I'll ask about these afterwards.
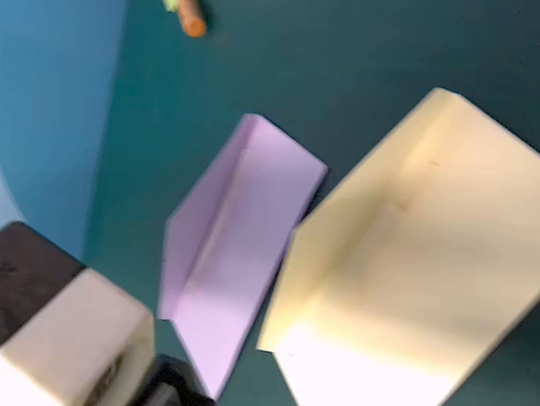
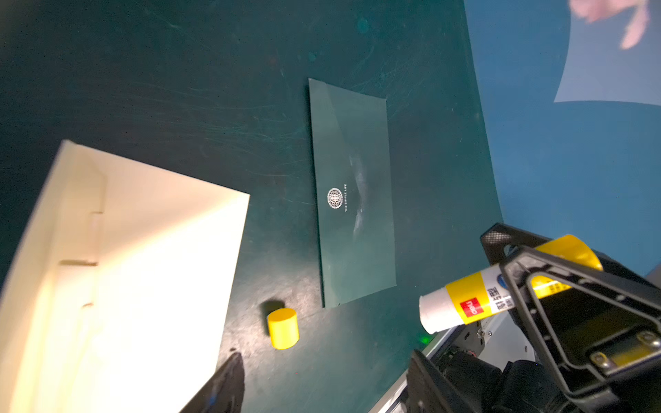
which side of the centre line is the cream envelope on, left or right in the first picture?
Right.
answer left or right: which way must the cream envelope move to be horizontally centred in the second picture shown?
Right.
